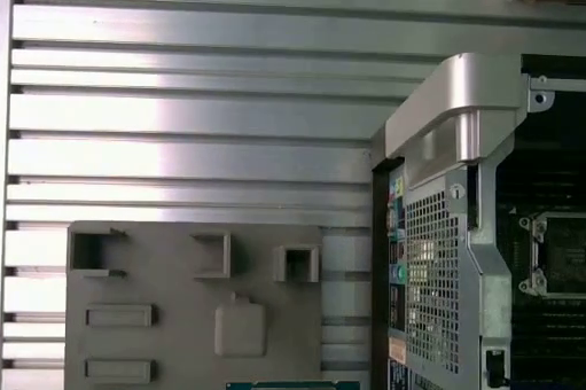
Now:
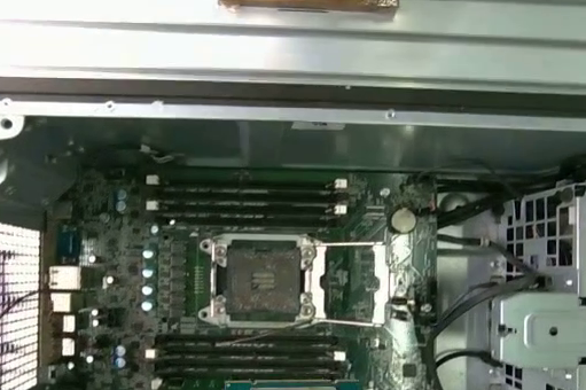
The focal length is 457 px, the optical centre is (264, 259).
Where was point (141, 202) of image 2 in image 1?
hidden
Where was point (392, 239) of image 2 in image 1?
out of view
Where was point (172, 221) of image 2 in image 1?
hidden
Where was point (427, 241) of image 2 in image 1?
out of view
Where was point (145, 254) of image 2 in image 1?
hidden
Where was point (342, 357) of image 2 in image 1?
out of view
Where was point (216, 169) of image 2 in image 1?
[532, 151]
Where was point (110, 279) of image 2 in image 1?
hidden
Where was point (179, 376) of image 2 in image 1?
hidden
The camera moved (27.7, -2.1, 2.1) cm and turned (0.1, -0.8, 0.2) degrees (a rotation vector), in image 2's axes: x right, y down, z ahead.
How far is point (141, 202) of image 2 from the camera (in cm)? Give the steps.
Same point in image 1: hidden, so can't triangulate
Estimated depth ≈ 36.4 cm
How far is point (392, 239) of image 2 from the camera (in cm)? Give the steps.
Same point in image 1: out of view, so can't triangulate
Estimated depth ≈ 37.3 cm
